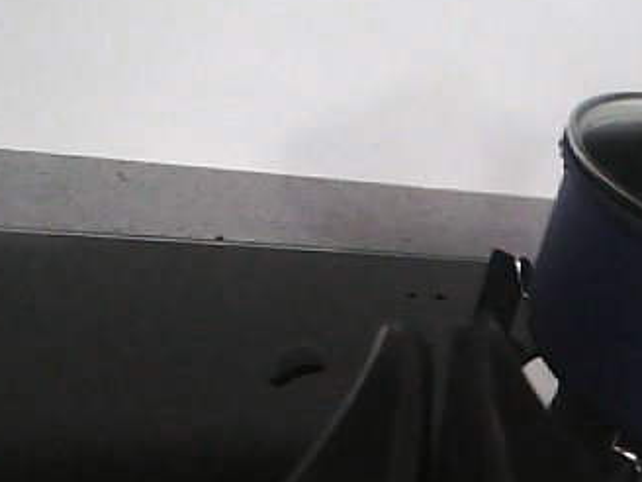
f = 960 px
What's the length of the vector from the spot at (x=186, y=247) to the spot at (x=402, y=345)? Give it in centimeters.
43.0 centimeters
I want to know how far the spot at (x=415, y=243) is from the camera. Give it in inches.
22.6 inches
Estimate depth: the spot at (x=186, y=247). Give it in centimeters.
52.7 centimeters
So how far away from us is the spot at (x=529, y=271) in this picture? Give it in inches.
17.2 inches
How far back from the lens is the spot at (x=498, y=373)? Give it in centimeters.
9.8 centimeters
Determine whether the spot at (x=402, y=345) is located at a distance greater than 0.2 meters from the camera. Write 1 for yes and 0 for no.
0
